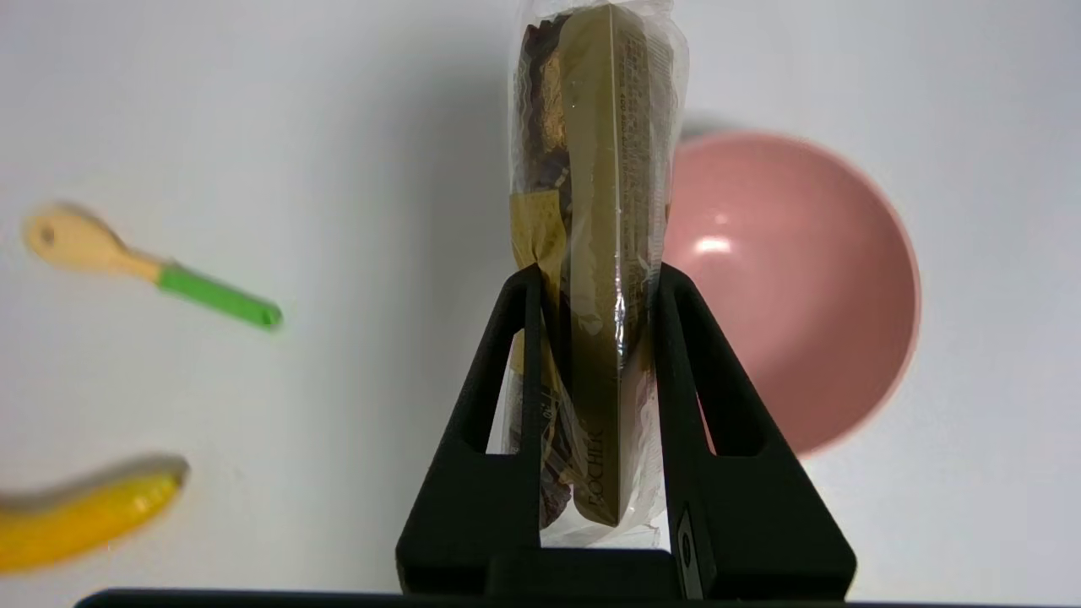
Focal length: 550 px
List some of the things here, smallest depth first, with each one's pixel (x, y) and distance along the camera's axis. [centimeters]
1. pink bowl: [809, 274]; 29.4 cm
2. yellow banana: [34, 534]; 32.7 cm
3. wooden spoon green handle: [173, 279]; 34.9 cm

